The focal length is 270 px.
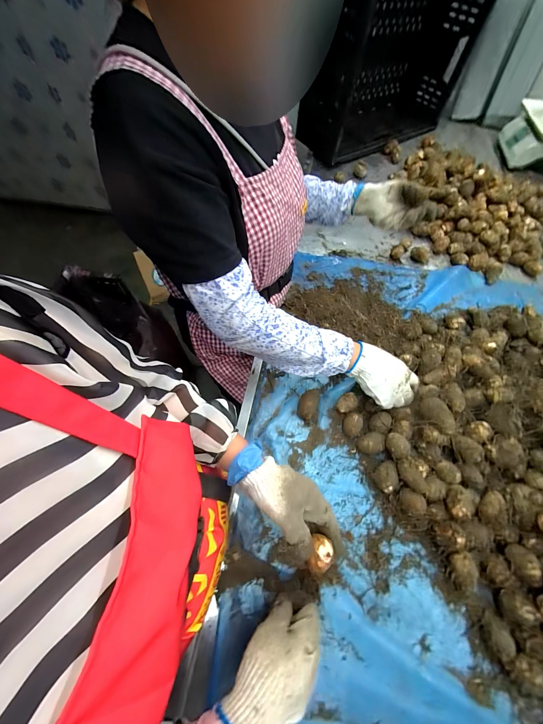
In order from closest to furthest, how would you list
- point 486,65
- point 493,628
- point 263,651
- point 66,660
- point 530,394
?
1. point 66,660
2. point 263,651
3. point 493,628
4. point 530,394
5. point 486,65

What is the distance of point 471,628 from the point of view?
1.297ft

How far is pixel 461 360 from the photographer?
538 millimetres

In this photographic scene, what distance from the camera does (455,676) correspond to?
373mm

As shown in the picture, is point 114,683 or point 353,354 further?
point 353,354

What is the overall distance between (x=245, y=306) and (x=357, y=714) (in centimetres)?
57.1

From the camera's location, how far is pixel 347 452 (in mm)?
514

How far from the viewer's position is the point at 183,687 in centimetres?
37.1

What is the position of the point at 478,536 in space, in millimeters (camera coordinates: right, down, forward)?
(320, 269, 420)

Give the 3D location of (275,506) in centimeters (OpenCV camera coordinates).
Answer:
(0.5, 17.3, 32.5)

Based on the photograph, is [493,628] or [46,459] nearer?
[46,459]

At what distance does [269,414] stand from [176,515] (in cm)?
31.5

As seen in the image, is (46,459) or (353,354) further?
(353,354)

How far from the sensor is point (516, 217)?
0.795 meters

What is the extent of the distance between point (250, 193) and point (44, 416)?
37.0 cm

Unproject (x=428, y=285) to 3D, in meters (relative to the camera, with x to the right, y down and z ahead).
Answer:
(0.414, -0.203, 0.717)

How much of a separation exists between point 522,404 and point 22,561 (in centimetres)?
66.6

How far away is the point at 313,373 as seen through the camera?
0.469 meters

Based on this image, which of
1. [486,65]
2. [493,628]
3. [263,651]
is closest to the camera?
[263,651]

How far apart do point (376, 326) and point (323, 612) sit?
53.8cm

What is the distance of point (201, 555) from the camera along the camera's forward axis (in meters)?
0.323

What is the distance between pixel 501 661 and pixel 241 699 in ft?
1.166

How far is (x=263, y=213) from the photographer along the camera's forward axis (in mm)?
413
